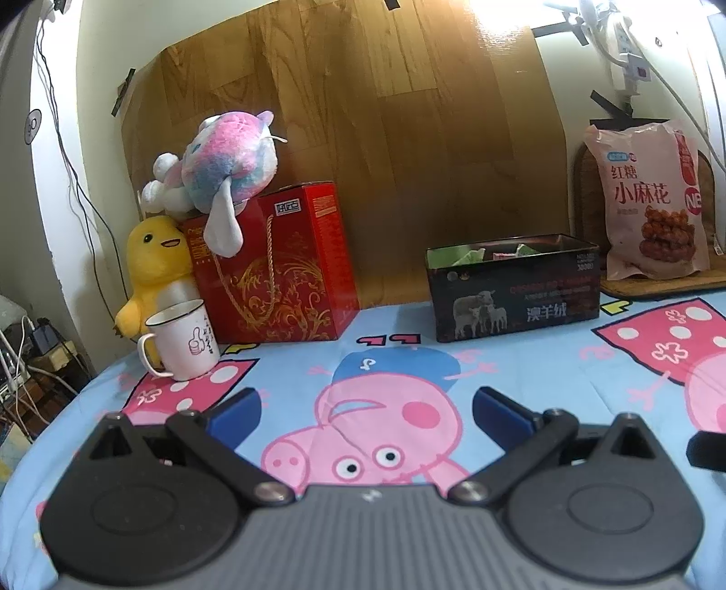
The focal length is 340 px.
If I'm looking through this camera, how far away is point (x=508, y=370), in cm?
29
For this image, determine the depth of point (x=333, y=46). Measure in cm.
39
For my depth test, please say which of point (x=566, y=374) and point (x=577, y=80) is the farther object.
point (x=577, y=80)
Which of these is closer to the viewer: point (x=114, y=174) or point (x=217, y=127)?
point (x=217, y=127)
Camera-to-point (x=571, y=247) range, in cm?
39
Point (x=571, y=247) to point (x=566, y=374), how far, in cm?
21
